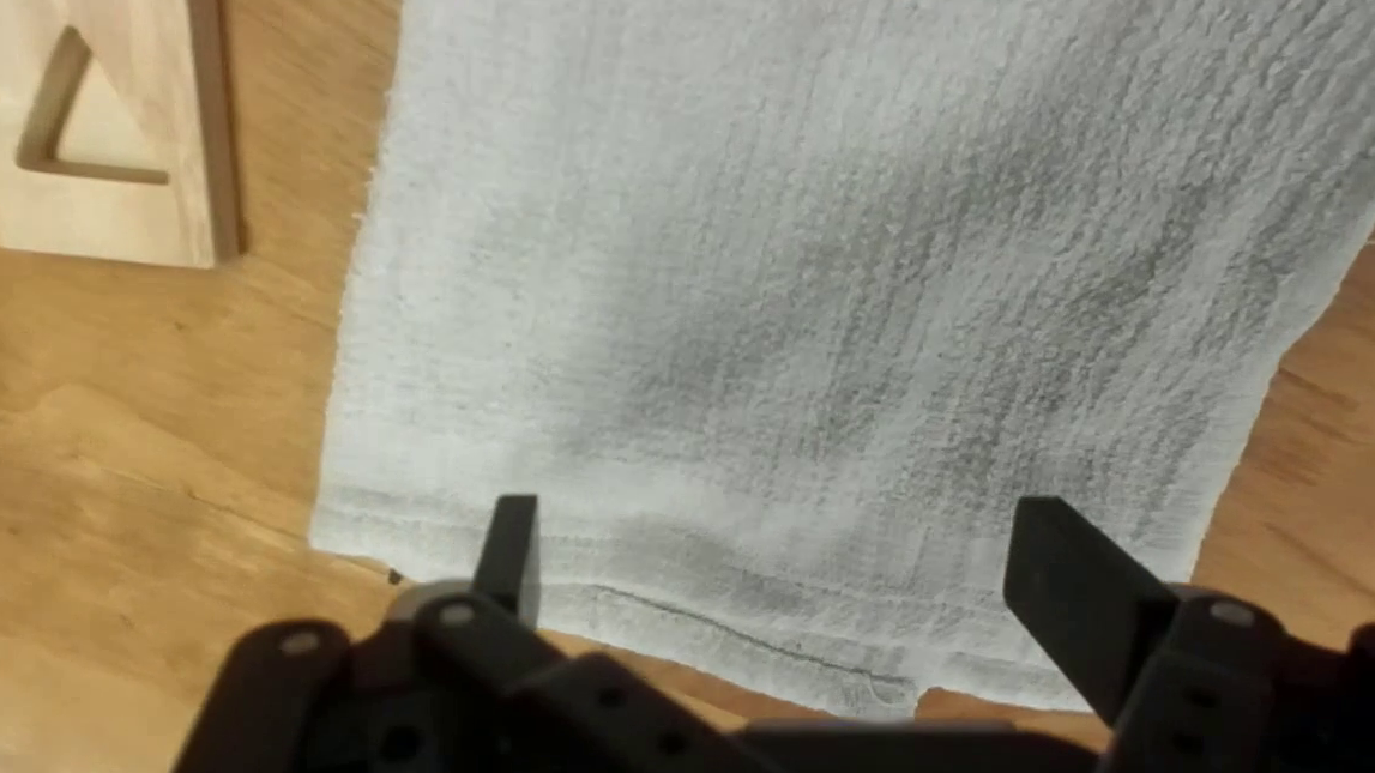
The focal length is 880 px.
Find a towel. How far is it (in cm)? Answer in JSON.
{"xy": [751, 279], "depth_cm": 19.5}
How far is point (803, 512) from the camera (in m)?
0.22
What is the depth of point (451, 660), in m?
0.10
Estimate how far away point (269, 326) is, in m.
0.23
